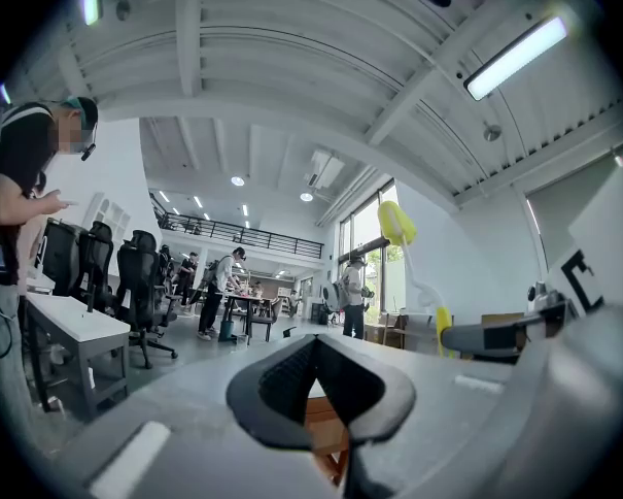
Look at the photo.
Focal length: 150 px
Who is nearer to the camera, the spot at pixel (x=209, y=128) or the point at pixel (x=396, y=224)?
The point at pixel (x=396, y=224)
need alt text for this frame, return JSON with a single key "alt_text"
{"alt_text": "Fisheye view past a gripper into a bright, high-ceilinged workspace with people standing around."}
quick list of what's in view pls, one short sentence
Gripper jaws, several people, black office chairs, tables, a yellow object on the right, tall windows, ceiling lights and an upper-level railing.
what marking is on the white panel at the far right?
bold black angular shape, partly cut off
